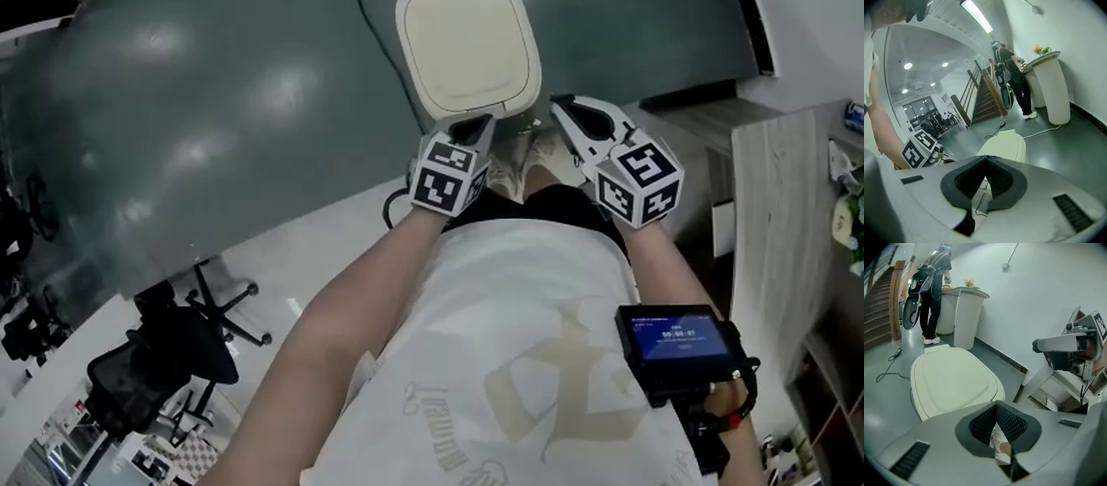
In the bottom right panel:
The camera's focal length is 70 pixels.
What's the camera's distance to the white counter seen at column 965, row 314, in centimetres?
73.8 centimetres.
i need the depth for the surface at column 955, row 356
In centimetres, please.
24.7 centimetres.
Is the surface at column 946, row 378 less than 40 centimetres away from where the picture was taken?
Yes.
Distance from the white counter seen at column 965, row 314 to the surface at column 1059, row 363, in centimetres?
94.1 centimetres.
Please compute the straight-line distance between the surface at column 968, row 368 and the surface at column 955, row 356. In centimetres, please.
7.2 centimetres.
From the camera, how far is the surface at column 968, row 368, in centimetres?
21.5 centimetres.
